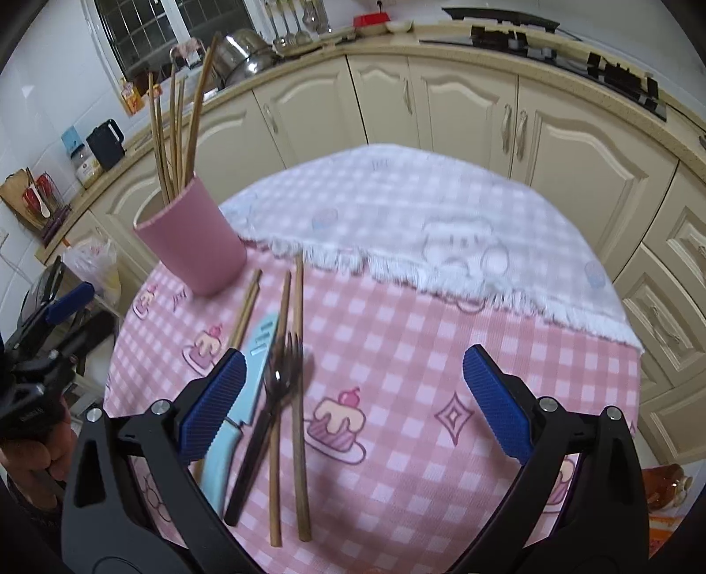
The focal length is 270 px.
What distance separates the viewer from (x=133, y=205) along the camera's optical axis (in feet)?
2.732

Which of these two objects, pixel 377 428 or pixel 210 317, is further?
pixel 210 317

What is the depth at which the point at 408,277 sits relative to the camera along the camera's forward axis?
0.214 meters

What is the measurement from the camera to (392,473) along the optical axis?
5.28 inches

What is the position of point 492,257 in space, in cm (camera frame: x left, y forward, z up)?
(-11.5, 20.8, 1.2)

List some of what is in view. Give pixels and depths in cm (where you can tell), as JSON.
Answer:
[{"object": "light blue knife", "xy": [241, 398]}, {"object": "white fringed cloth", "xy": [397, 212], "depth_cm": 26.5}, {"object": "dark metal fork", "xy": [274, 398], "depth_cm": 17.2}]

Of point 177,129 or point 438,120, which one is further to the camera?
point 438,120

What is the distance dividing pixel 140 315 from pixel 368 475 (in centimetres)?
32.8

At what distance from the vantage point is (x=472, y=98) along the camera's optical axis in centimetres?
58.1

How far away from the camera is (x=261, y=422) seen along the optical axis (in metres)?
0.167

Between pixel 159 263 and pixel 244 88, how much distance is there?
0.860 metres

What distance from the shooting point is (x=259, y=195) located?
35.2 cm

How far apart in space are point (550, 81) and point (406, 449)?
25.80 inches

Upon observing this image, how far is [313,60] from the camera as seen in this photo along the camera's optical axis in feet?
2.823

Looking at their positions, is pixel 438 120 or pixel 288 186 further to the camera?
pixel 438 120

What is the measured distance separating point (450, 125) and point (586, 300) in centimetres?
75.0

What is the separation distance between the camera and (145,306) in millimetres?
279

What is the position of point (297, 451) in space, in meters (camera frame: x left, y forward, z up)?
(0.040, 0.154, -0.122)
